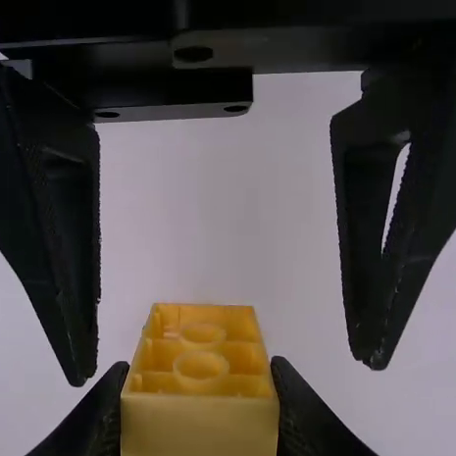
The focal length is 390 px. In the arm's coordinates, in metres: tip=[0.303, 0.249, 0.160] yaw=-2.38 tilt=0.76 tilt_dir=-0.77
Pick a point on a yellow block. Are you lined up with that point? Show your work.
Yellow block: pixel (199, 431)
Spot straight below the gripper: (201, 380)
Error right in the image ~ 0.000 m
Error up in the image ~ -0.008 m
Image right, in the arm's axes = (cos(yaw), sin(yaw)) = (cos(-2.38), sin(-2.38)) = (-0.724, -0.690)
Image up, in the arm's axes = (-sin(yaw), cos(yaw)) = (0.690, -0.724)
Move = error right * image right + error up * image up = 0.000 * (-0.724, -0.690) + (-0.008) * (0.690, -0.724) = (-0.006, 0.006) m
Goal = tip + move = (0.303, 0.249) + (-0.006, 0.006) = (0.297, 0.255) m
Distance to move = sqrt((-0.006)**2 + 0.006**2) = 0.008 m
Lined up (within 0.02 m)? 0.008 < 0.02, so yes
